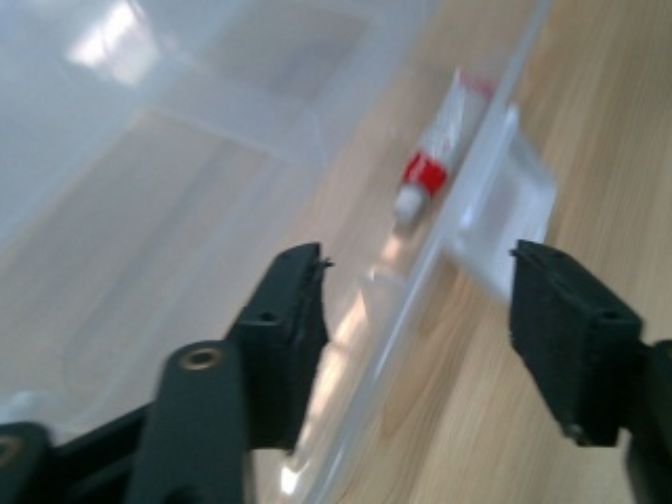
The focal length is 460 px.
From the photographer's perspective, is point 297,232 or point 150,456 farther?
point 297,232

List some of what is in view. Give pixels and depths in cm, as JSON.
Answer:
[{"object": "latch", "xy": [505, 215], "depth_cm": 19.4}]

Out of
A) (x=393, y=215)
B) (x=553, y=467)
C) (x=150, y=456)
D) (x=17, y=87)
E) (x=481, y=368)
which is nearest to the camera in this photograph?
(x=150, y=456)

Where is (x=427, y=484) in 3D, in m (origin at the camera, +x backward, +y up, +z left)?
(-0.211, -0.109, -0.043)

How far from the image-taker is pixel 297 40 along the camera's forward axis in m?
0.371

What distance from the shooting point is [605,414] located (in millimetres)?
71

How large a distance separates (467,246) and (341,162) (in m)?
0.158

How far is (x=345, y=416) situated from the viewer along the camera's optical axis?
23.3 cm

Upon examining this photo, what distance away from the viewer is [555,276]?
0.081m

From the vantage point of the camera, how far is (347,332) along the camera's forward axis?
0.830ft

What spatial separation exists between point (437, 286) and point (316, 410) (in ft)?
0.311

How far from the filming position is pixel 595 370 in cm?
6.9

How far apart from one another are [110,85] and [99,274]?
0.170 metres

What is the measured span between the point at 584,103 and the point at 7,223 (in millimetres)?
401

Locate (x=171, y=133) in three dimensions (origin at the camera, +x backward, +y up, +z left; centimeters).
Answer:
(-34.3, 8.7, 12.0)

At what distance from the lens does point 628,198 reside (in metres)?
0.264

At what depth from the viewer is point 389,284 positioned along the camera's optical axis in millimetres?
262

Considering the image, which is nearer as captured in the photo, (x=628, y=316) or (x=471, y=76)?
(x=628, y=316)
